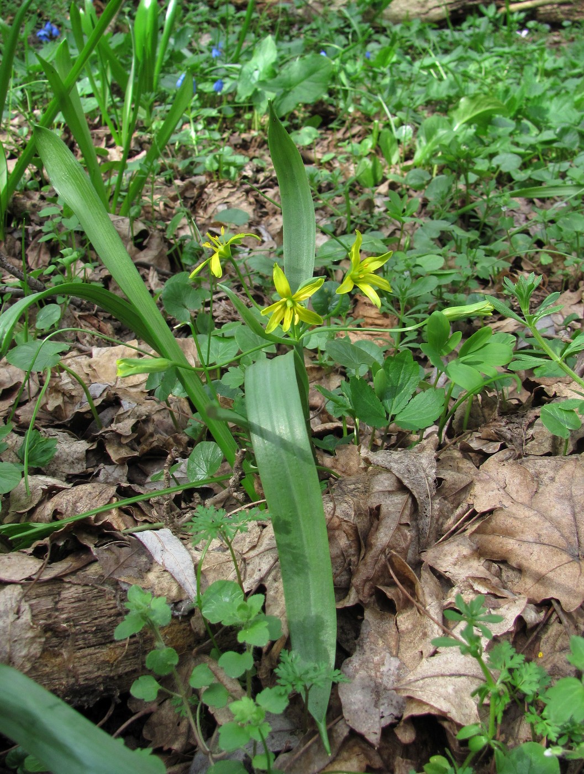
* **the yellow star-shaped flower at pixel [364, 272] depth (from camera):** 26.1 centimetres.
* **Euclidean the yellow star-shaped flower at pixel [364, 272]–the broad green blade at pixel [295, 513]:** 9.3 centimetres.
* **camera-to-broad green blade at pixel [295, 513] distance:** 22.6 centimetres.
